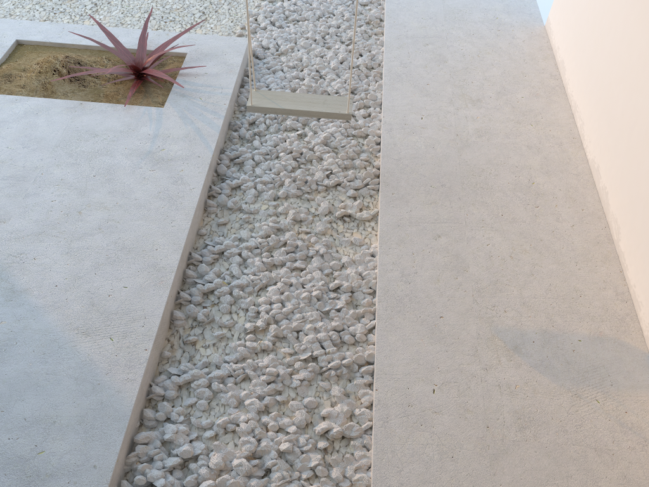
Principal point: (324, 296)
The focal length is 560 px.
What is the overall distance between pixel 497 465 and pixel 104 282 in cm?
163

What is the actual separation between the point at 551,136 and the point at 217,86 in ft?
6.05

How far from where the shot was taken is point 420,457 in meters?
1.91

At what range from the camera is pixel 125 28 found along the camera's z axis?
3.65 metres

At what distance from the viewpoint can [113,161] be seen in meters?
2.68

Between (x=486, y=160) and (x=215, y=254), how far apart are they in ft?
4.84

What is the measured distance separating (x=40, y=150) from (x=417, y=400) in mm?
2136

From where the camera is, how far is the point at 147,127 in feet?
9.36

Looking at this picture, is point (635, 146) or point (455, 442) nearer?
point (455, 442)

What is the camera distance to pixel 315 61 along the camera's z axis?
3442 mm

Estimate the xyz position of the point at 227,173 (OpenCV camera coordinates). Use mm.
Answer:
(-481, -612, 2784)

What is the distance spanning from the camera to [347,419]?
2.04 meters

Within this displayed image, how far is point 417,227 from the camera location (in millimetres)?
2578

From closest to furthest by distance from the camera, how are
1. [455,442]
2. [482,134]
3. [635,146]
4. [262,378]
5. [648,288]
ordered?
[455,442]
[262,378]
[648,288]
[635,146]
[482,134]

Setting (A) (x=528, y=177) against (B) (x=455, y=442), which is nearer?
(B) (x=455, y=442)

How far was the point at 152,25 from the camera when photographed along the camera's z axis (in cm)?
368

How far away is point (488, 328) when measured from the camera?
2250 mm

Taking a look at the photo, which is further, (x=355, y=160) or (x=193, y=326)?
(x=355, y=160)

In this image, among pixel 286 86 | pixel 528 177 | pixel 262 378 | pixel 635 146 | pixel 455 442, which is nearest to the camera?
pixel 455 442

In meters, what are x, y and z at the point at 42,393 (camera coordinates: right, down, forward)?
(-0.97, 0.34, 1.94)

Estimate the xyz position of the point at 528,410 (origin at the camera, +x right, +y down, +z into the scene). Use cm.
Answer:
(74, 41, 203)

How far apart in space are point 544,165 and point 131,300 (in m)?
2.13

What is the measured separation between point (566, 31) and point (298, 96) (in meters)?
1.93
